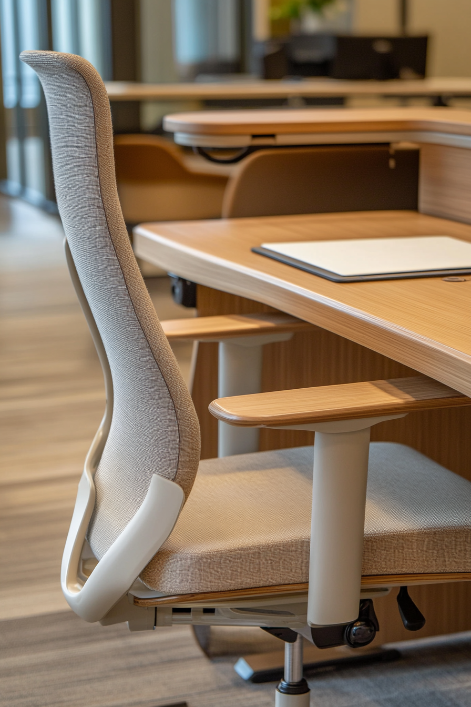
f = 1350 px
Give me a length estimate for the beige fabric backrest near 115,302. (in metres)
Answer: Approximately 0.55 m.
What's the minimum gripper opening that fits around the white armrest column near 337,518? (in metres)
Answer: About 0.06 m, judging by the image.
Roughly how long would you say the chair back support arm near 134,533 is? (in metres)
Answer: Roughly 0.45 m at its longest.
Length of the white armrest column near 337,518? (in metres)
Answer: 0.25 m end to end.
